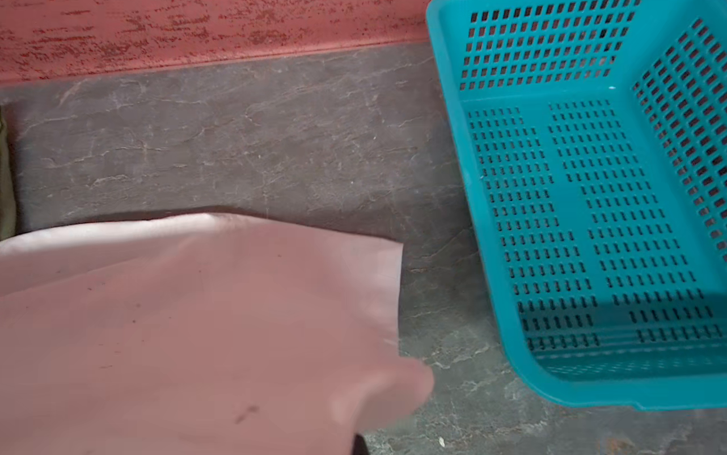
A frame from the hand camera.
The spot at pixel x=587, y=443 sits 296 millimeters from the camera.
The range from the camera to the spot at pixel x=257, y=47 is 515 millimeters.
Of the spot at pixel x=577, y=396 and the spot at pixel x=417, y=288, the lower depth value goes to the spot at pixel x=577, y=396.
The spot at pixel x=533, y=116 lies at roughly 442 millimeters from the camera.
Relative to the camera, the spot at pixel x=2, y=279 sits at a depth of 322 millimeters.
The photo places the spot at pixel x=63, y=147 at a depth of 434 millimeters.
